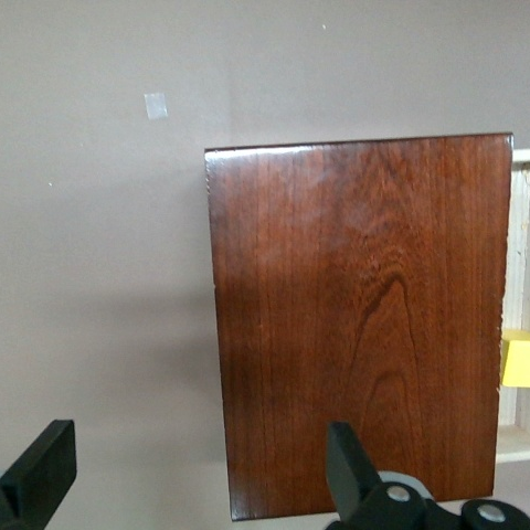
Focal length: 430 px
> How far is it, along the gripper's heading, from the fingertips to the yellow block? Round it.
27 cm
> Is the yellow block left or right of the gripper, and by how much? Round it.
Right 32 cm
